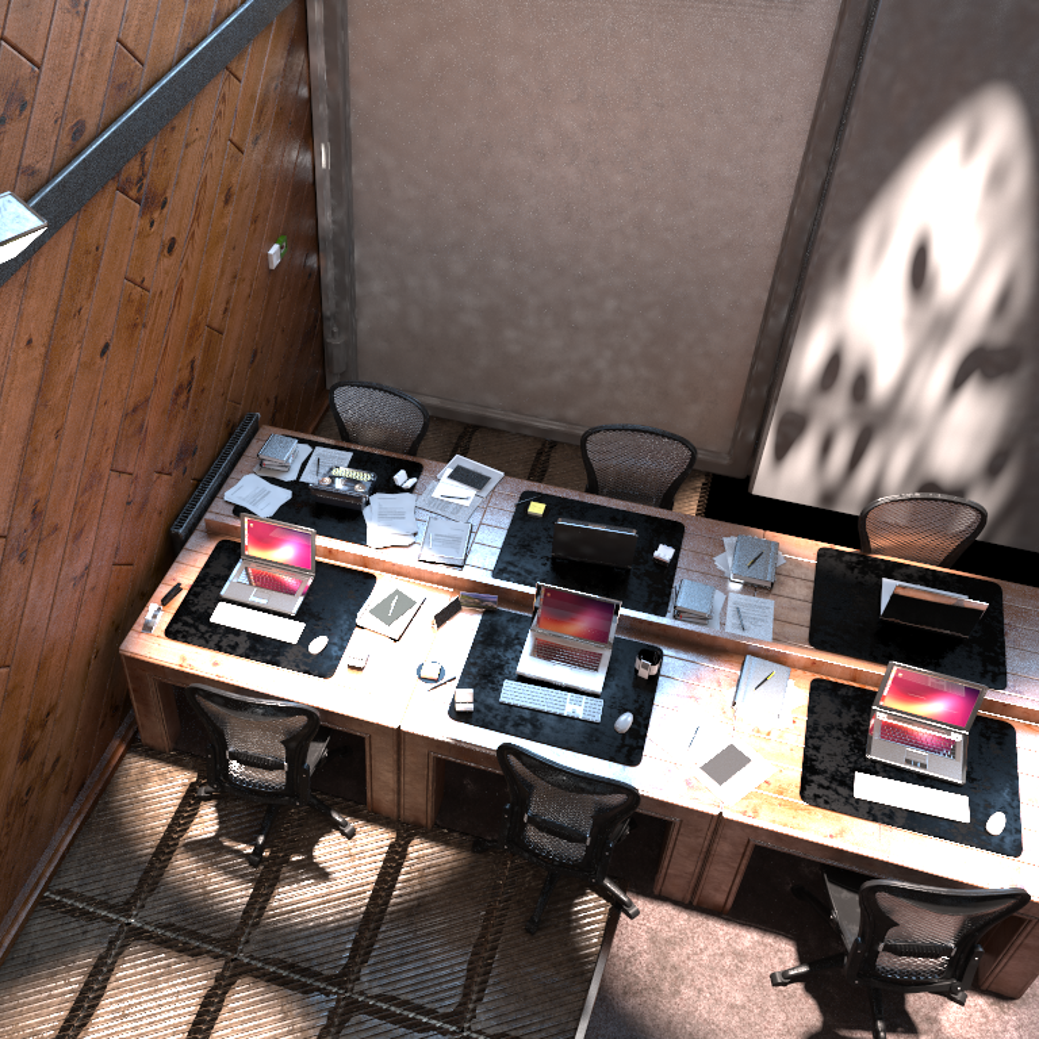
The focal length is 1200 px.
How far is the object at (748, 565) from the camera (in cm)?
587.1
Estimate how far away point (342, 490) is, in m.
6.193
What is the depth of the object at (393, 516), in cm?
615.2
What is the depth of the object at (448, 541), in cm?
600.1
